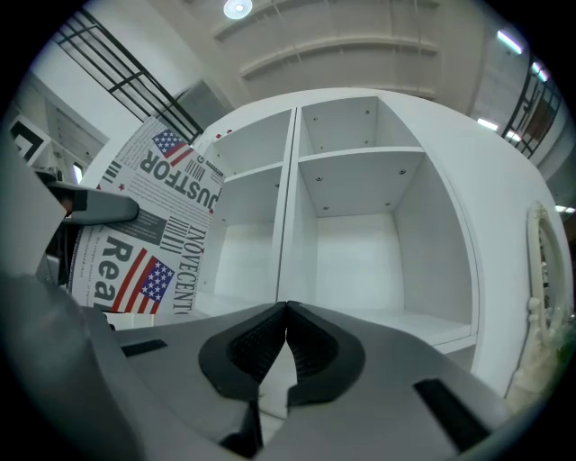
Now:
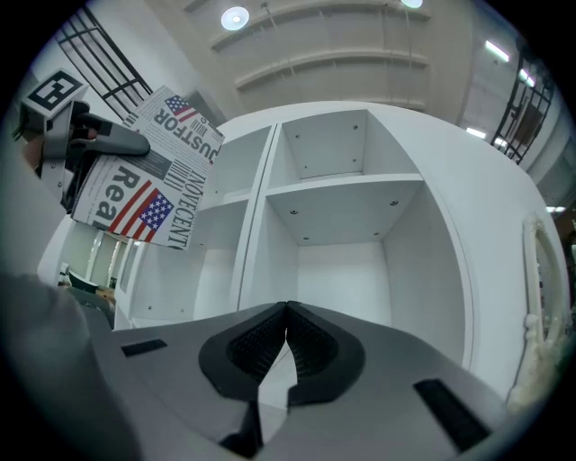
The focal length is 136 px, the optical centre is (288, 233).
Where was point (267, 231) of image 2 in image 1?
[298, 192]
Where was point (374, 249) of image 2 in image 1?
[386, 221]
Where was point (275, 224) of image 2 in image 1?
[302, 189]
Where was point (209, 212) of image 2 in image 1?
[240, 182]
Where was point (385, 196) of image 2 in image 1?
[394, 165]
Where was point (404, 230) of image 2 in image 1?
[412, 198]
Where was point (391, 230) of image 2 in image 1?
[401, 201]
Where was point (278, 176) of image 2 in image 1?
[302, 151]
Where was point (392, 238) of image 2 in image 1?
[402, 208]
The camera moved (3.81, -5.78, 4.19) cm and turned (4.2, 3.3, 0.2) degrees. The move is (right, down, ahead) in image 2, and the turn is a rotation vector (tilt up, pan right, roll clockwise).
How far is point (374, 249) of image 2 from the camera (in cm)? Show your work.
Match in image 1: (386, 221)
Lens distortion: too large to triangulate
Estimated depth ≈ 35.4 cm
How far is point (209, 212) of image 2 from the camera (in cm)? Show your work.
Match in image 1: (240, 182)
Lens distortion: too large to triangulate
Estimated depth ≈ 28.2 cm
